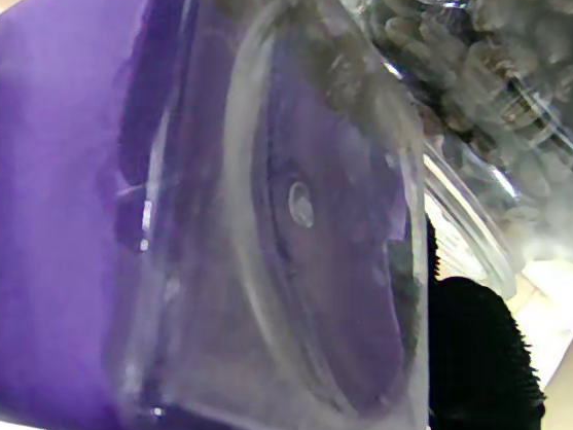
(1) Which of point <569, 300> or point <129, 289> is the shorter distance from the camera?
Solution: Point <129, 289> is closer.
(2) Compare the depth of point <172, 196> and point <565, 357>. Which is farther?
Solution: Point <565, 357> lies farther out.
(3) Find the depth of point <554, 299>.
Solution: Depth: 42.3cm.
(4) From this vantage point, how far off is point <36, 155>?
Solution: It's about 5.9cm away.
